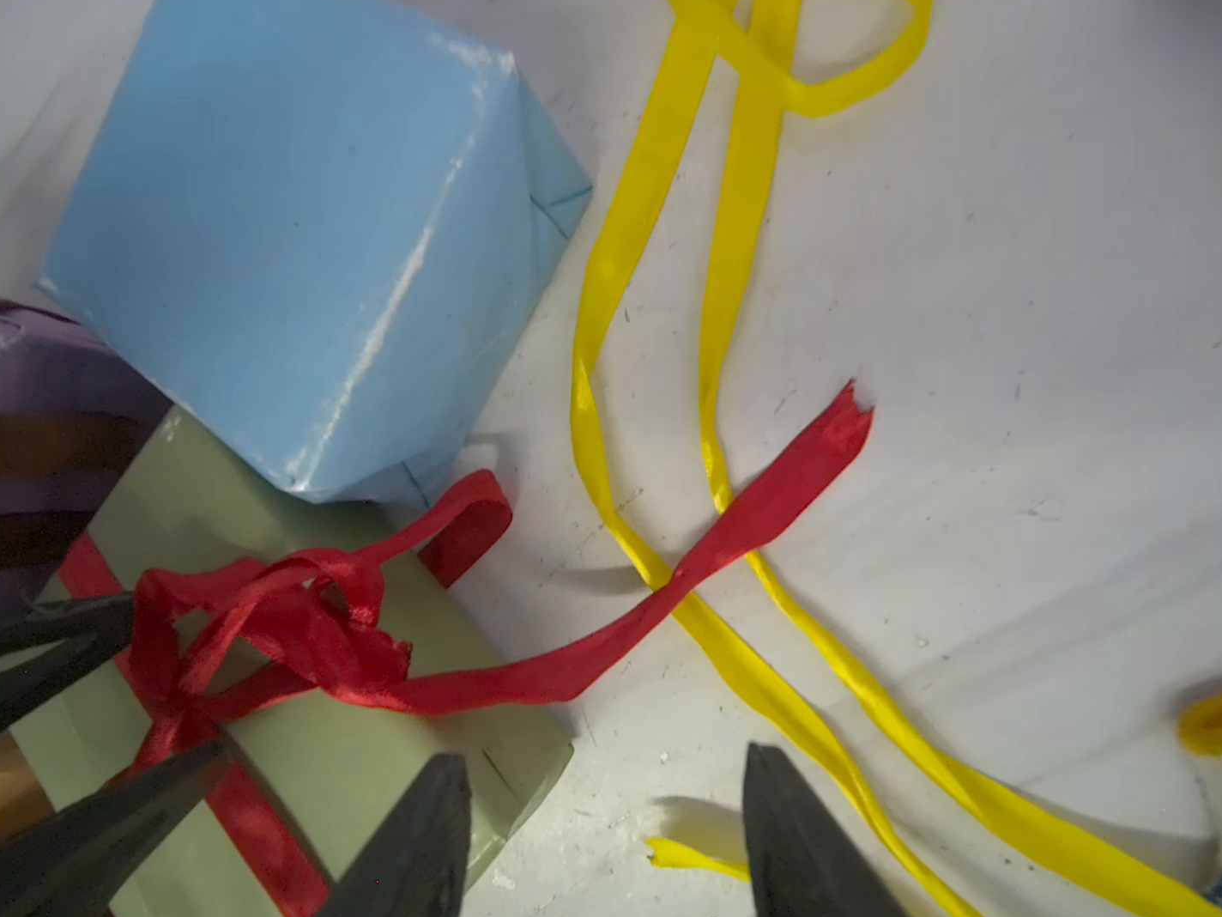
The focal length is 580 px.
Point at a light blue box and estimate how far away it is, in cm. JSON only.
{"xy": [319, 216], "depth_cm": 16.7}
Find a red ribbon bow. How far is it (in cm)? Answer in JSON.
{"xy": [339, 627], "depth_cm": 16.4}
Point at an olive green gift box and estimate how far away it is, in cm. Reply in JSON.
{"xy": [339, 753], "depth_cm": 17.3}
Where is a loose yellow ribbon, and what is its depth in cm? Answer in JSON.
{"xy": [727, 274], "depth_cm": 21.0}
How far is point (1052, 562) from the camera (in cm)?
18.8
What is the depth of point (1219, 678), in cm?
17.6
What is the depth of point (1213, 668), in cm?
17.7
